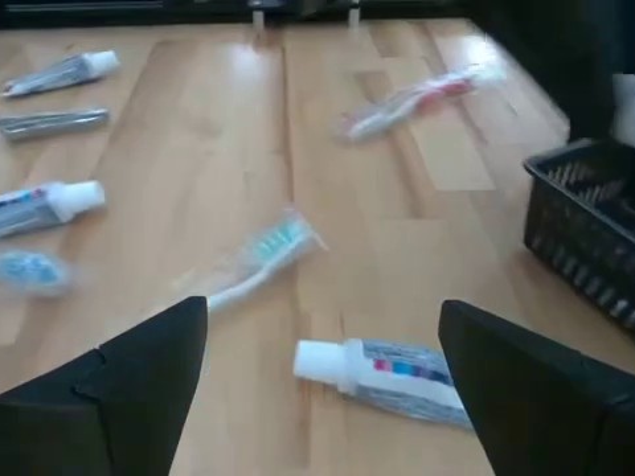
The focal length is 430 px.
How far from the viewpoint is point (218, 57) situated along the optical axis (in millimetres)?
422

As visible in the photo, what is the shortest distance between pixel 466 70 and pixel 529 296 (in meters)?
0.24

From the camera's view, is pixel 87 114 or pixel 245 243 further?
pixel 87 114

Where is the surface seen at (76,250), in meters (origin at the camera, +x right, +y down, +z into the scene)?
(-0.139, 0.007, 0.239)

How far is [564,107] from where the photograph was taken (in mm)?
158

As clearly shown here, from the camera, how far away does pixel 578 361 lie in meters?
0.07

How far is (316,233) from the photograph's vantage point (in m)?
0.26

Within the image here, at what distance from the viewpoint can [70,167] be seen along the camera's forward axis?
11.52 inches

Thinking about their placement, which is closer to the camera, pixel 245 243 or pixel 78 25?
pixel 245 243

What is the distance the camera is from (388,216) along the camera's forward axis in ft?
0.88

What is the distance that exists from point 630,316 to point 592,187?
3.34 inches

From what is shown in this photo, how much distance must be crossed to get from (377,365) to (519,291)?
0.332 feet

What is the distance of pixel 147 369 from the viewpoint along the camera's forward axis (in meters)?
0.07

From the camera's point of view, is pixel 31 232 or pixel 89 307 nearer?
pixel 89 307

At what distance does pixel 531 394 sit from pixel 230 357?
0.483 feet

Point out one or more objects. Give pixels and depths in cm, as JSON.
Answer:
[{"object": "white toothpaste tube", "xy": [381, 370], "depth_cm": 17.5}, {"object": "toothbrush", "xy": [262, 258], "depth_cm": 22.3}]

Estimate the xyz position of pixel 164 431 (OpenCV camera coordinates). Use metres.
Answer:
(-0.029, 0.037, 0.079)

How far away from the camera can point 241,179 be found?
0.948 feet
